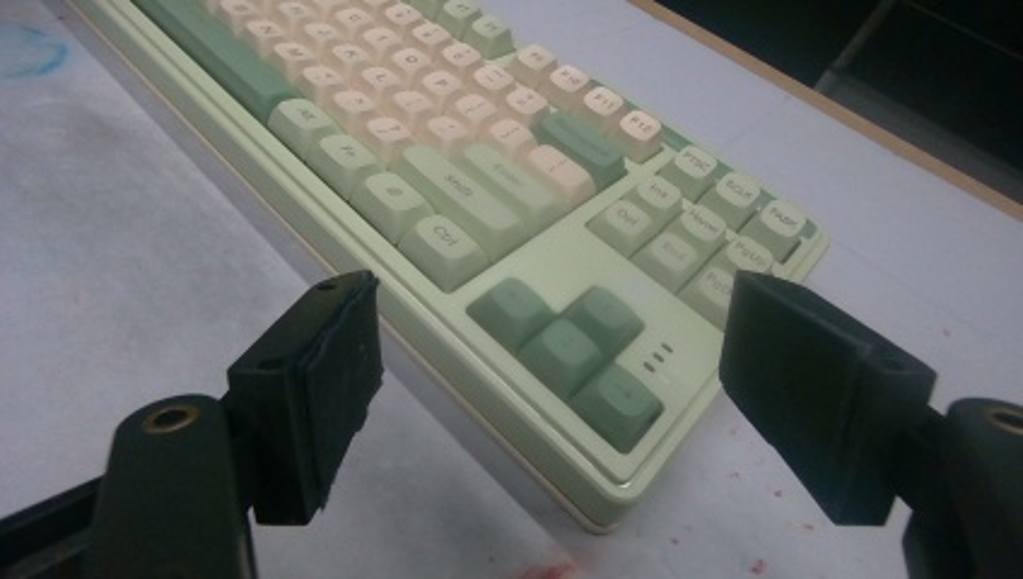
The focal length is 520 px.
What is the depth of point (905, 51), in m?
1.27
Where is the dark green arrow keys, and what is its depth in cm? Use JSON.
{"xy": [568, 351], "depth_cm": 13.7}
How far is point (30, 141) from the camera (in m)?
0.18
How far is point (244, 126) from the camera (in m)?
0.18
